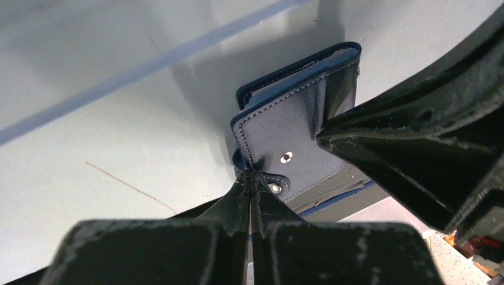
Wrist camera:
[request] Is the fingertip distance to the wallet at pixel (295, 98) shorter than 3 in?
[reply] yes
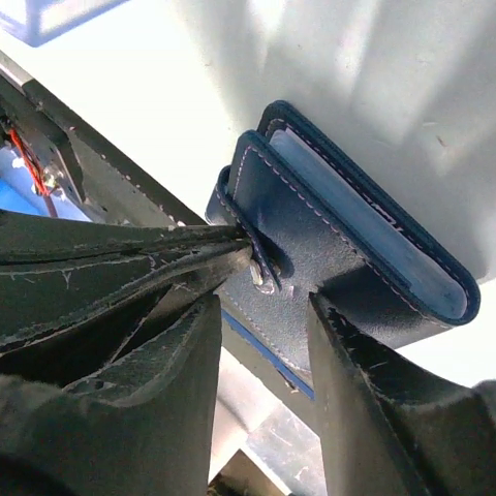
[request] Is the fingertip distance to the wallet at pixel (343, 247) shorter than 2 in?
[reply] yes
